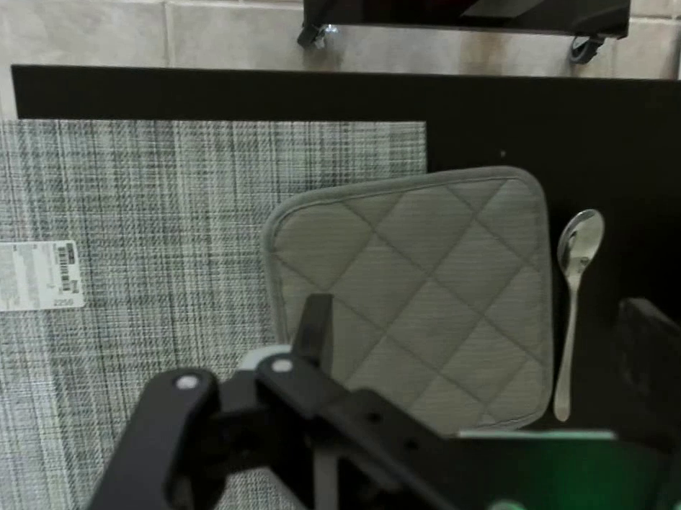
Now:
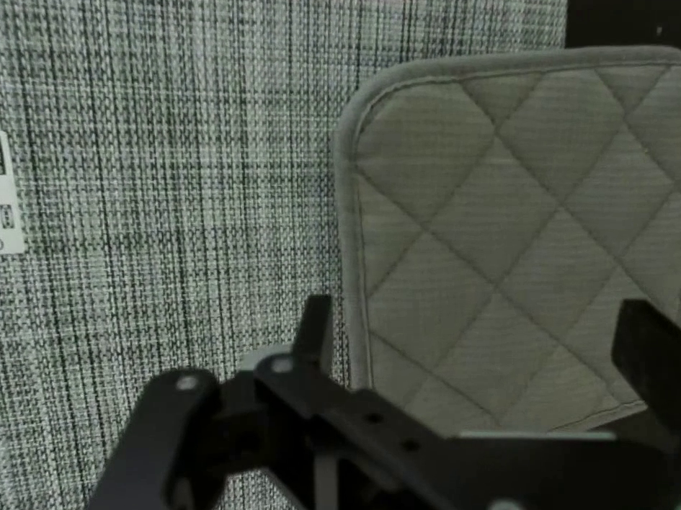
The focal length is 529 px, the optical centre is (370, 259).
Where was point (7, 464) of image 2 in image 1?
[72, 430]
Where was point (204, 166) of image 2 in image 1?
[184, 255]
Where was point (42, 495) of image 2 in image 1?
[91, 450]
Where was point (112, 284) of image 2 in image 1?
[131, 325]
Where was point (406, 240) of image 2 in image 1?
hidden
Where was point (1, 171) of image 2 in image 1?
[72, 262]
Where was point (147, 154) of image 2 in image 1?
[151, 250]
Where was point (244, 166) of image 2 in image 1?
[209, 255]
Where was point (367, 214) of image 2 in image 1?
[285, 284]
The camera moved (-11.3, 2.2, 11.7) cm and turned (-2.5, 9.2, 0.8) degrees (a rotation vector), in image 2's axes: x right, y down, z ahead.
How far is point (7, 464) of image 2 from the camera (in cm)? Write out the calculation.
Same point in image 1: (72, 430)
Lens distortion: small
With the camera's turn undone = (72, 430) rotated by (2.5, -9.2, -0.8) degrees = (-44, 428)
Shift in x = -44 - 7 = -51 px
Pixels from centre = -44 - 370 = -414 px
Depth = (focal length · move right - pixels from centre · move ahead) / shift = (529 · (-11.3) - (-414) · 11.7) / (-51) = (-5977.7 - (-4843.8)) / (-51) = -1133.9 / (-51) = 22.2 cm
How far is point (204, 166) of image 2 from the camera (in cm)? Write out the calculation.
Same point in image 1: (184, 255)
Lens distortion: small
With the camera's turn undone = (184, 255) rotated by (2.5, -9.2, -0.8) degrees = (81, 234)
Shift in x = 81 - 204 = -123 px
Pixels from centre = 81 - 370 = -289 px
Depth = (focal length · move right - pixels from centre · move ahead) / shift = (529 · (-11.3) - (-289) · 11.7) / (-123) = (-5977.7 - (-3381.3)) / (-123) = -2596.4 / (-123) = 21.1 cm
